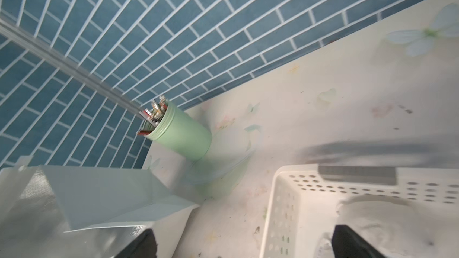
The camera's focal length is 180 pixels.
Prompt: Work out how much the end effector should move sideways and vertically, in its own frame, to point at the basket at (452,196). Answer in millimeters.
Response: 224 millimeters right, 58 millimeters down

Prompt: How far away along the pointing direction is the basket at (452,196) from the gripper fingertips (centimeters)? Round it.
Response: 8 centimeters

